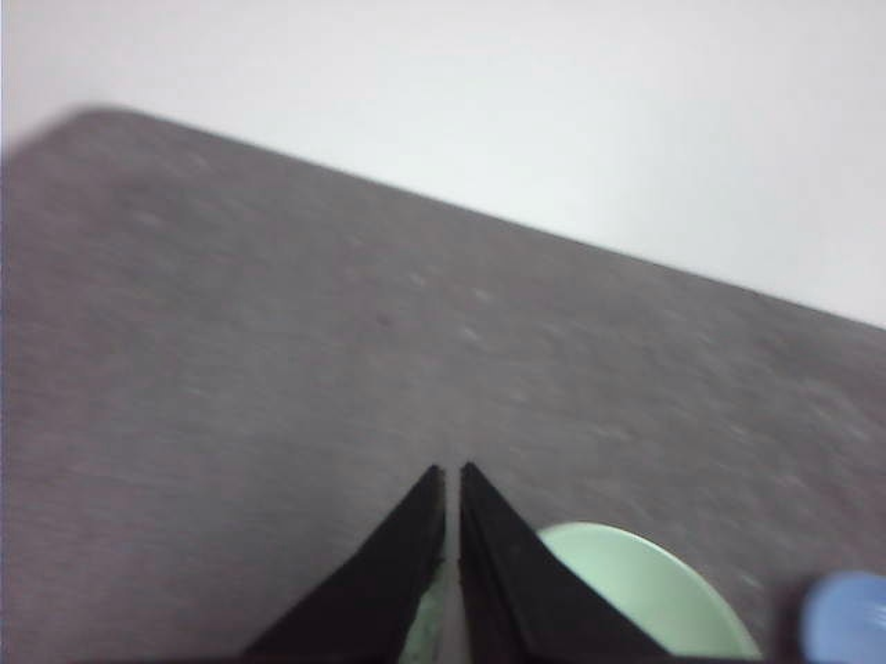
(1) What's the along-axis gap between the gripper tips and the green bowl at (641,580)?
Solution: Close to 175 mm.
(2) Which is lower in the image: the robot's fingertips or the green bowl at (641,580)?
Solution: The green bowl at (641,580) is lower in the image.
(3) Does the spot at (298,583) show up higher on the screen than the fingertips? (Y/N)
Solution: N.
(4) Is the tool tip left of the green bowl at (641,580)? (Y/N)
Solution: Y.
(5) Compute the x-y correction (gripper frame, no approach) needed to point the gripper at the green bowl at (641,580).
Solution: The gripper should go 103 mm to the right and 180 mm down.
